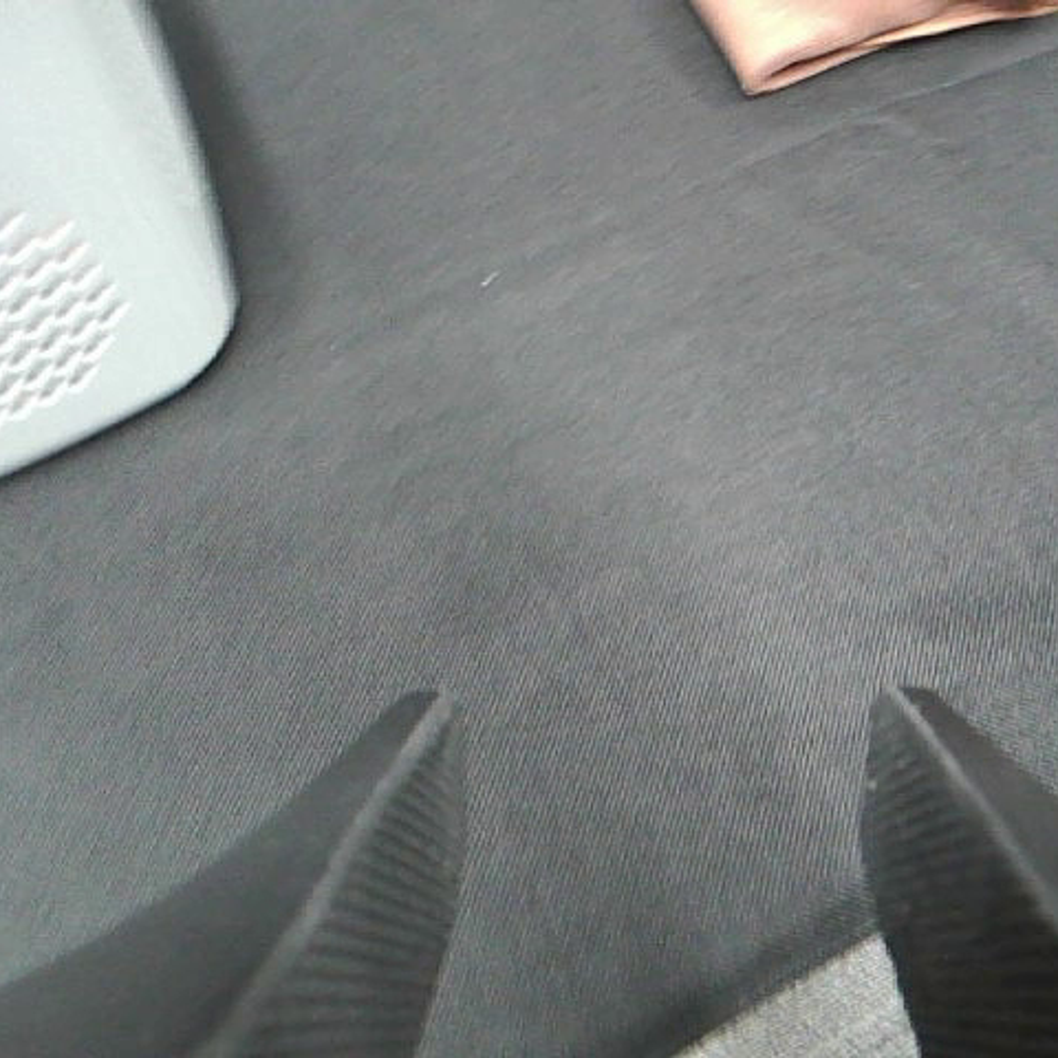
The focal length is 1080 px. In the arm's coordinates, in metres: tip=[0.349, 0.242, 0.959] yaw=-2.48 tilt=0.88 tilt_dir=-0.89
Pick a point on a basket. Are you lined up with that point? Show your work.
Basket: at (69, 245)
Spot straight below the gripper: (666, 976)
Offset right in the picture ~ -0.185 m
Offset up in the picture ~ 0.201 m
Picture right, in the arm's axes = (cos(yaw), sin(yaw)) = (cos(-2.48), sin(-2.48)) = (-0.789, -0.614)
Picture up, in the arm's axes = (-sin(yaw), cos(yaw)) = (0.614, -0.789)
Move = offset right * picture right + offset up * picture up = -0.185 * (-0.789, -0.614) + 0.201 * (0.614, -0.789) = (0.269, -0.045) m
Goal = tip + move = (0.349, 0.242) + (0.269, -0.045) = (0.618, 0.197) m
Length of the move = sqrt(0.269**2 + (-0.045)**2) = 0.273 m
Lined up (within 0.02 m)? 0.273 >= 0.02, so no
